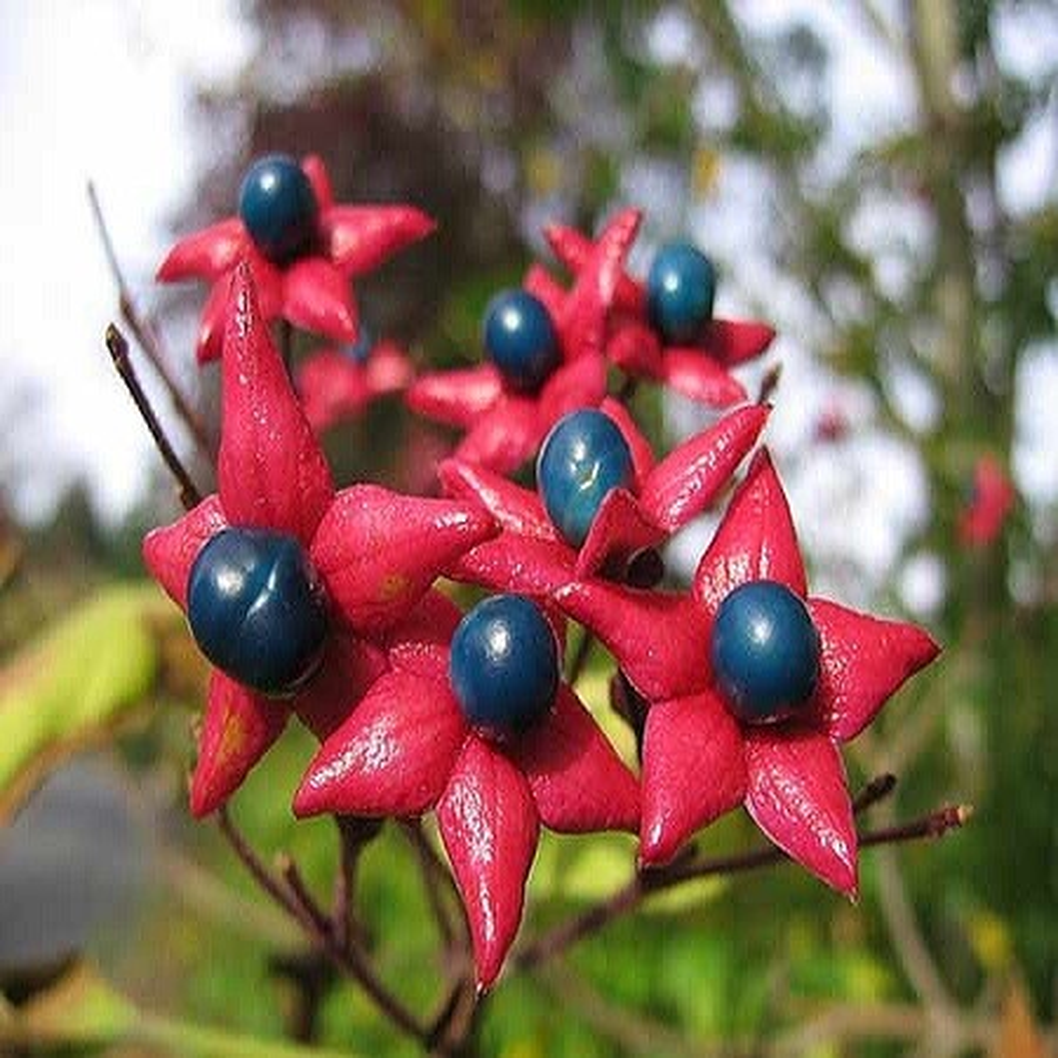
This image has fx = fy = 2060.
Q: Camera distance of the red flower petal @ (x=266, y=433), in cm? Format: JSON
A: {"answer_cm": 9.2}
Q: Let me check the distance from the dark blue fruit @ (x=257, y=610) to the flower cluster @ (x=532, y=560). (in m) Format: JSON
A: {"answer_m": 0.014}
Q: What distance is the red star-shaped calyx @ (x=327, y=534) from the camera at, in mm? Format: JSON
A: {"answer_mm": 93}
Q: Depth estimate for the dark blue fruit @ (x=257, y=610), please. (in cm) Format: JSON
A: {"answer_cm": 8.7}
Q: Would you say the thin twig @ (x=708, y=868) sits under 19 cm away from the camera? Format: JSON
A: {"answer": true}
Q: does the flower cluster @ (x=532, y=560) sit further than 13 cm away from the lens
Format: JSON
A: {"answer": false}
